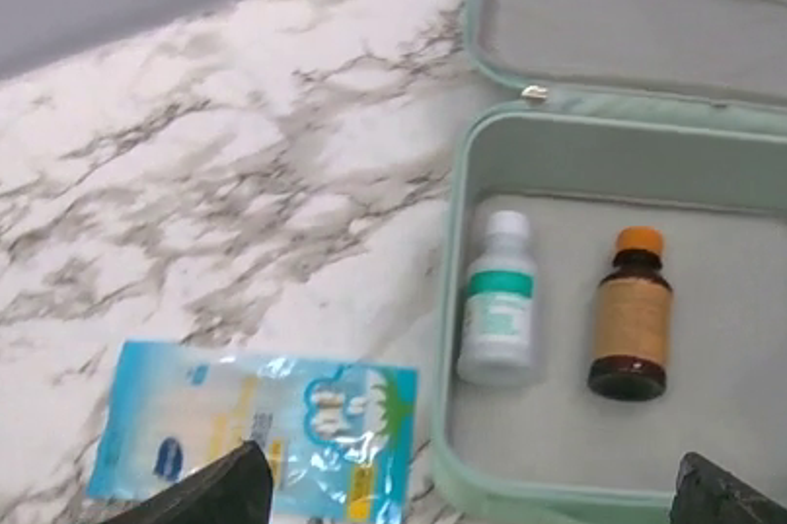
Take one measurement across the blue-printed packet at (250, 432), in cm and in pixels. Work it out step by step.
Physical size ≈ 17.7 cm
Endpoints: (105, 418), (413, 448)
Size in the image = √((413 - 105)² + (448 - 418)²) = 309 px
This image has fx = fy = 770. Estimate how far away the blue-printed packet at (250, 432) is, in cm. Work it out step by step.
Distance = focal length · physical size / size in the image = 770 · 17.7 / 309 = 44.1 cm
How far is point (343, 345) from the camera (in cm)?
46.2
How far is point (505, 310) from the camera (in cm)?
42.2
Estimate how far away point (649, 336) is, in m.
0.42
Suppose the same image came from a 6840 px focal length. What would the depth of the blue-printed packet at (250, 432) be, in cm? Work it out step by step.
Distance = focal length · physical size / size in the image = 6840 · 17.7 / 309 = 391.8 cm
